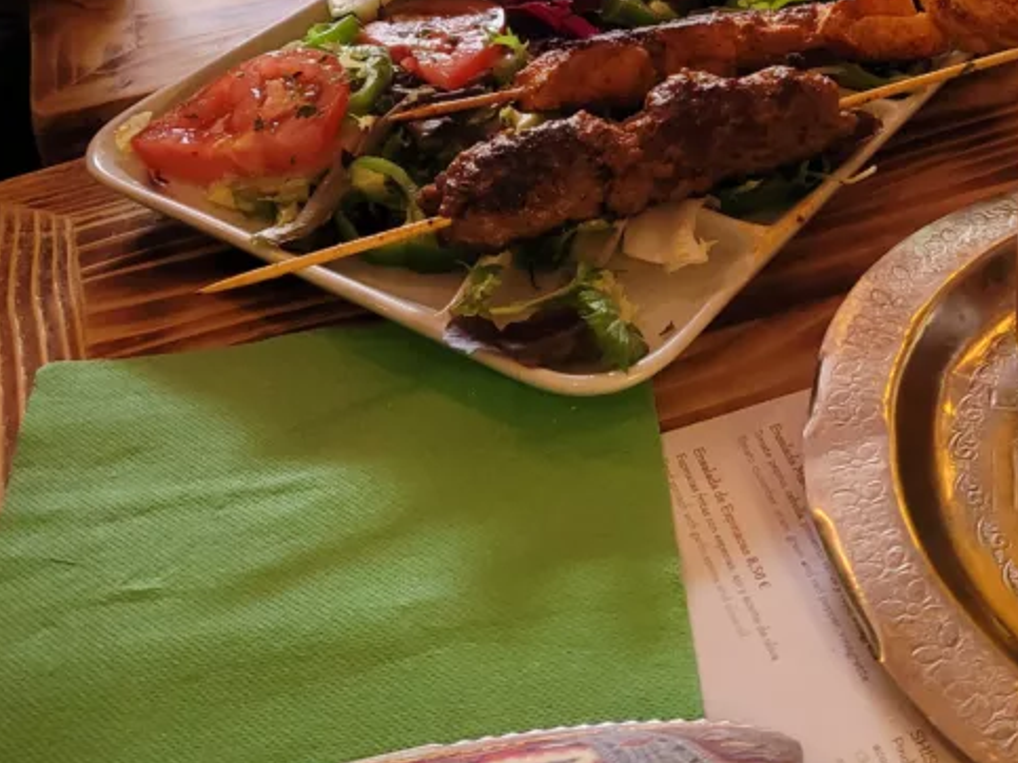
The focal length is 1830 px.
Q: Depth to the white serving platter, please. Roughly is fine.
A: ~46 cm
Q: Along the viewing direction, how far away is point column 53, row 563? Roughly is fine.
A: ~39 cm
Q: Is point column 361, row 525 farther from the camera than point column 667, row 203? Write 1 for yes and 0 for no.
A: 0
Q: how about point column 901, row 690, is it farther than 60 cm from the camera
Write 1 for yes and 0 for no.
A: 0
